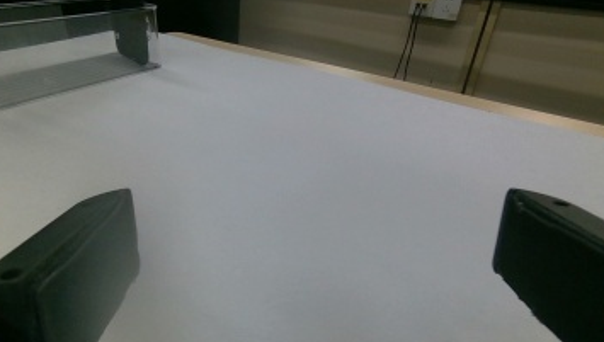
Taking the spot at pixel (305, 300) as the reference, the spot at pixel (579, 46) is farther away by 1.07 m.
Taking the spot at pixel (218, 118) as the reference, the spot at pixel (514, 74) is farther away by 1.01 m.
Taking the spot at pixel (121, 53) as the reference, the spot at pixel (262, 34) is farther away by 1.32 m.
